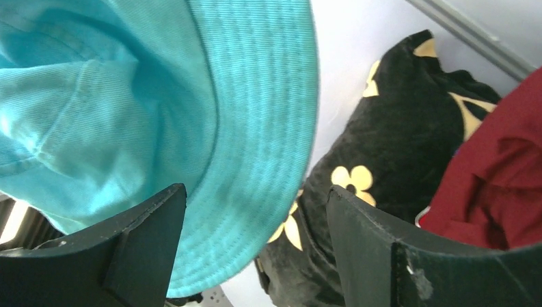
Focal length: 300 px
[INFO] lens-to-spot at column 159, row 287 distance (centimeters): 10.7
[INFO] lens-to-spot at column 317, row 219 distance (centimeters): 60.7
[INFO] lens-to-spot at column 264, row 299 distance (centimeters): 91.9
